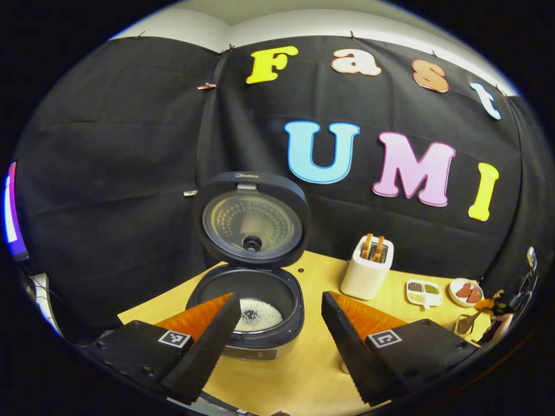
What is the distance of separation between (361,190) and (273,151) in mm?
435

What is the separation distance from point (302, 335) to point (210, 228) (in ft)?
1.220

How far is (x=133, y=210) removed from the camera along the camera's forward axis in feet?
2.138

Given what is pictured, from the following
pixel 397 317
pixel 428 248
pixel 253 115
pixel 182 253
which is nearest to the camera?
pixel 397 317

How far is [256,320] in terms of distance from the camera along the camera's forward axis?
359mm

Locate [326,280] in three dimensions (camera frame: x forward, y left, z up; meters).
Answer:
(0.591, -0.172, -0.291)

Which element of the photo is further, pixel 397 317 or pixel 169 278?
pixel 169 278

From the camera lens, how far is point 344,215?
2.415 feet

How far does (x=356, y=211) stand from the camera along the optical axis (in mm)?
710

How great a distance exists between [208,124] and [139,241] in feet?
2.528

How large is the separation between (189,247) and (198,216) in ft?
2.399

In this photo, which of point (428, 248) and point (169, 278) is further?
point (169, 278)

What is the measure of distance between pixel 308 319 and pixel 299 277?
210 mm

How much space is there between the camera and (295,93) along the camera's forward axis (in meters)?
0.704

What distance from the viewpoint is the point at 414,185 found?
0.585 metres

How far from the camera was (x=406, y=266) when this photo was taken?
0.642 m

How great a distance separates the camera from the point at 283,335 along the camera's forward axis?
0.774ft

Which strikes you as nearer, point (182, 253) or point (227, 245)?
point (227, 245)

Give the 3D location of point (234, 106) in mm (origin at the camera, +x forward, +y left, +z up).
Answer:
(812, 227, 607)

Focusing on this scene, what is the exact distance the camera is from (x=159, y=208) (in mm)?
768

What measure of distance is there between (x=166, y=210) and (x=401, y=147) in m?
1.105

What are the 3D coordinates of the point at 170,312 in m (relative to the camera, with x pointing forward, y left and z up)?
(0.362, 0.294, -0.318)

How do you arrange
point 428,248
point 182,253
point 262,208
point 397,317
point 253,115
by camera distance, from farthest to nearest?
point 182,253 > point 253,115 > point 428,248 > point 397,317 > point 262,208
